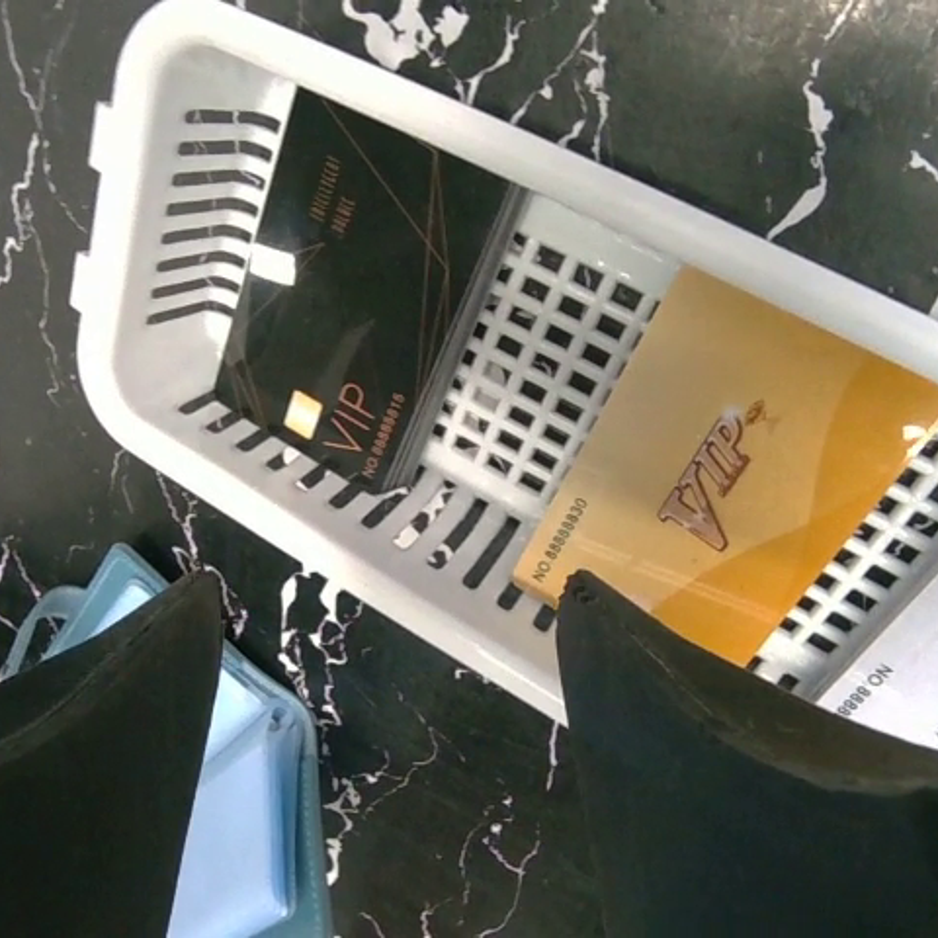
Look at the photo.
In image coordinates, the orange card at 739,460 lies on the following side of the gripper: right.
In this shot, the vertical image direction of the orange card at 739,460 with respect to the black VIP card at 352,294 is down.
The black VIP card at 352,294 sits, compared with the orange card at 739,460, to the left in the photo.
